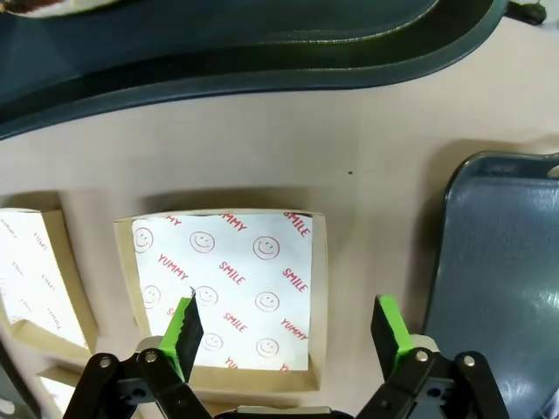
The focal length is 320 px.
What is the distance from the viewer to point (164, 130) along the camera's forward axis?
0.192m

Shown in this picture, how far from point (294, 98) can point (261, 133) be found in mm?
30

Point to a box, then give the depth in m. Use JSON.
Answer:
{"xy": [228, 287], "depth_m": 0.224}

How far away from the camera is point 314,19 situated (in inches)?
6.46

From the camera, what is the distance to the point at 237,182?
0.656 ft

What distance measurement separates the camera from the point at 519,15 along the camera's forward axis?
0.148m

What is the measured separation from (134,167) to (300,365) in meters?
0.201

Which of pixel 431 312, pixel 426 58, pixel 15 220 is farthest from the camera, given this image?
pixel 15 220

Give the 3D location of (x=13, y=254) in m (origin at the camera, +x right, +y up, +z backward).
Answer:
(-0.264, -0.037, -0.233)

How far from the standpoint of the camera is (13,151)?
20.1 cm

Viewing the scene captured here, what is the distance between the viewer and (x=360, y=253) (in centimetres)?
21.1

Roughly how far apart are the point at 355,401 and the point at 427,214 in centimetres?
19.0

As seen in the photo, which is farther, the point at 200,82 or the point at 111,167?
the point at 111,167

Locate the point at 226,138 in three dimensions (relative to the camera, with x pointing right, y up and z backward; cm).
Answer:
(-3.3, 4.9, -19.2)

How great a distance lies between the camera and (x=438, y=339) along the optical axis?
0.226 m

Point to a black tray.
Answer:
(453, 202)

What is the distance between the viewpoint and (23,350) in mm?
281

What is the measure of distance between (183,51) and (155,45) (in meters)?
0.022
